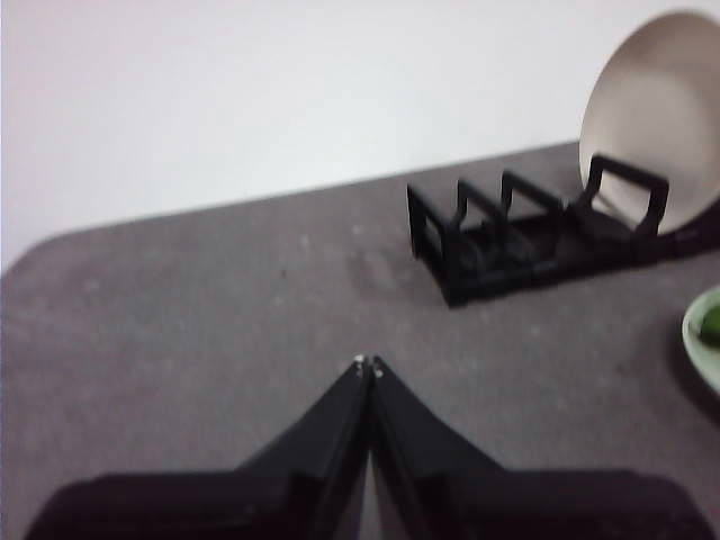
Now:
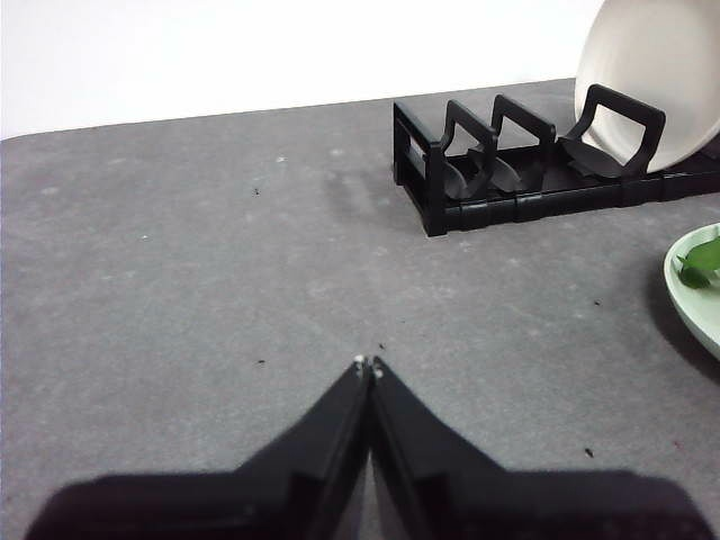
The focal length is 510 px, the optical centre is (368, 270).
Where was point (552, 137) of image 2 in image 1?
[560, 208]
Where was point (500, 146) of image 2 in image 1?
[511, 217]
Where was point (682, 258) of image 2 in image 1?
[699, 321]
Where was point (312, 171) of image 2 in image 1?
[335, 250]
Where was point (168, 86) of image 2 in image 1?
[198, 178]
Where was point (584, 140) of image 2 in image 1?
[593, 204]
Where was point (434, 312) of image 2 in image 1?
[461, 386]
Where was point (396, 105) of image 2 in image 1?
[410, 186]
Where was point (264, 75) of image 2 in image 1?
[286, 163]
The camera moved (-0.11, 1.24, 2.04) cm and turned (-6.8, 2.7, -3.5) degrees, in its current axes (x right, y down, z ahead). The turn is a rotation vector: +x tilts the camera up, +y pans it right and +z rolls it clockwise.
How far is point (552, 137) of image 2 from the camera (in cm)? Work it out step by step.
In image 1: (560, 208)
Lens distortion: small
With the camera's turn undone = (560, 208) rotated by (6.8, -2.7, 3.5) degrees = (542, 158)
Disparity in y = 158 - 137 = 21 px
Pixels from centre = 158 - 270 = -112 px
Depth = (focal length * move down - pixels from centre * move ahead) / disparity = (510 * 1.24 - (-112) * 2.04) / 21 = (632.4 - (-228.48)) / 21 = 860.88 / 21 = 41.0 cm
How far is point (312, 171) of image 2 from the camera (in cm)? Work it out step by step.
In image 1: (335, 250)
Lens distortion: small
With the camera's turn undone = (335, 250) rotated by (6.8, -2.7, 3.5) degrees = (313, 186)
Disparity in y = 186 - 171 = 15 px
Pixels from centre = 186 - 270 = -84 px
Depth = (focal length * move down - pixels from centre * move ahead) / disparity = (510 * 1.24 - (-84) * 2.04) / 15 = (632.4 - (-171.36)) / 15 = 803.76 / 15 = 53.6 cm
